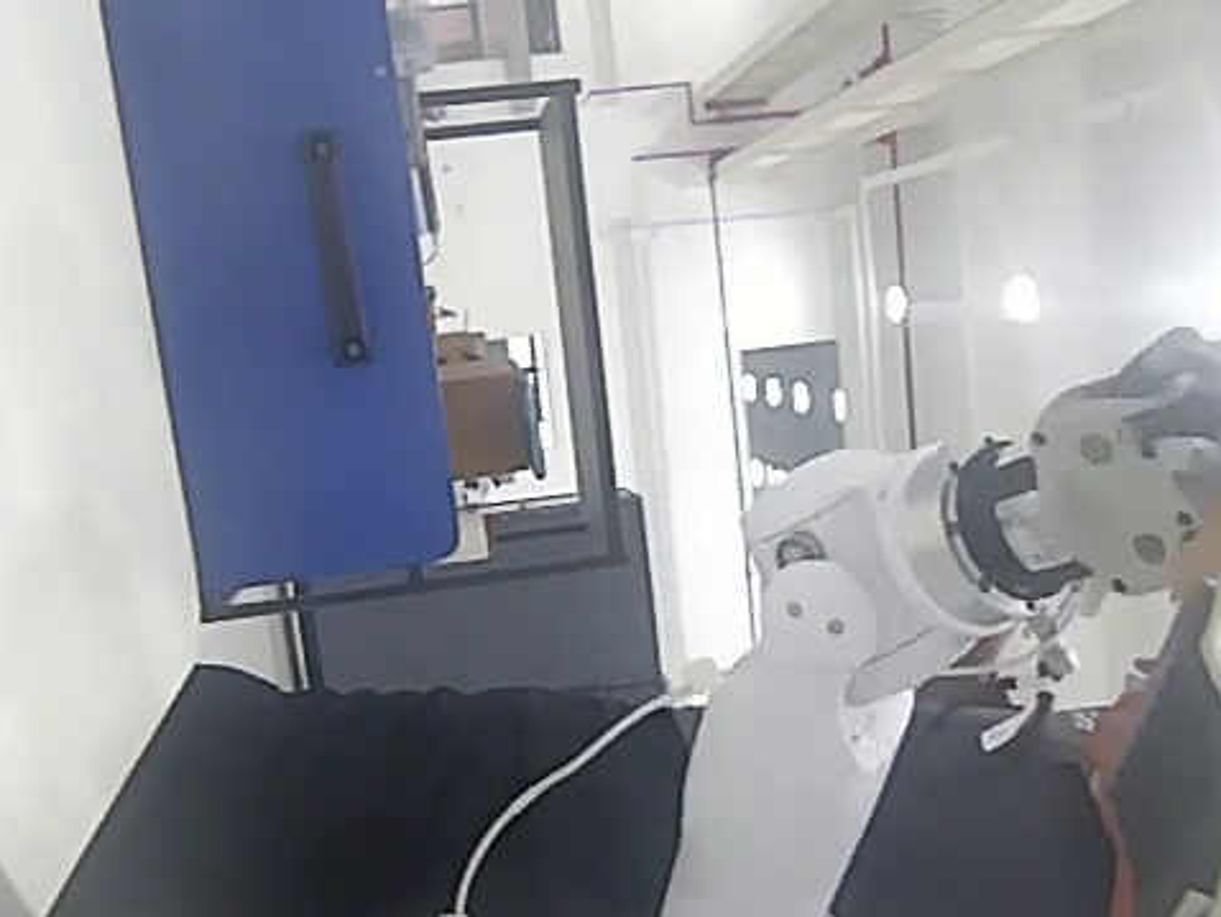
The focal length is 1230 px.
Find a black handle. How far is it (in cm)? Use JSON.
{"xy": [318, 141], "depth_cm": 70.8}
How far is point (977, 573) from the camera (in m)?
0.459
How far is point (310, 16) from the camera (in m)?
0.709
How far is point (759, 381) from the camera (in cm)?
758.7
